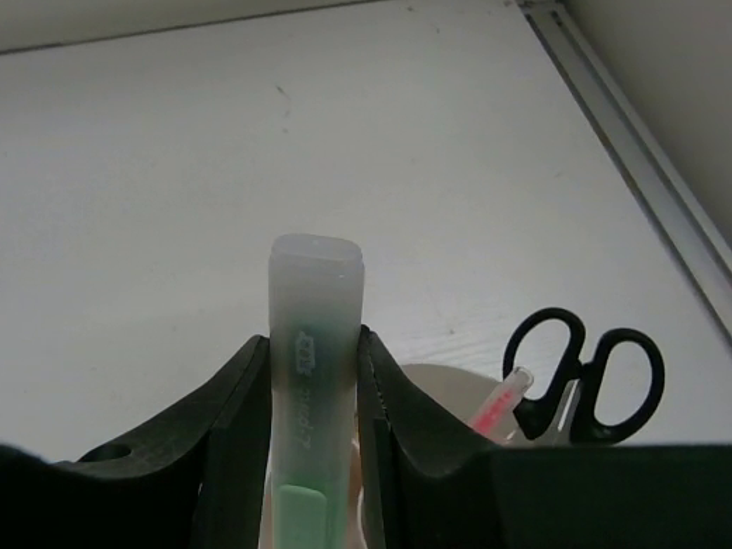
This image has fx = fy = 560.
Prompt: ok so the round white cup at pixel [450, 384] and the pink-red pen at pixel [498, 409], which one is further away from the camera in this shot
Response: the round white cup

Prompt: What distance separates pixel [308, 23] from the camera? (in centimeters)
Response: 57.5 centimeters

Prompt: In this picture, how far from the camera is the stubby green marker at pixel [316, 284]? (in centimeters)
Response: 13.0 centimeters

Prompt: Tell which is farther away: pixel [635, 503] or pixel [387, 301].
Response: pixel [387, 301]

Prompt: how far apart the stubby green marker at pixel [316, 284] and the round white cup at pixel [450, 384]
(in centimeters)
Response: 16.2 centimeters

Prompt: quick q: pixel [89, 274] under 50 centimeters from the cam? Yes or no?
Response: yes

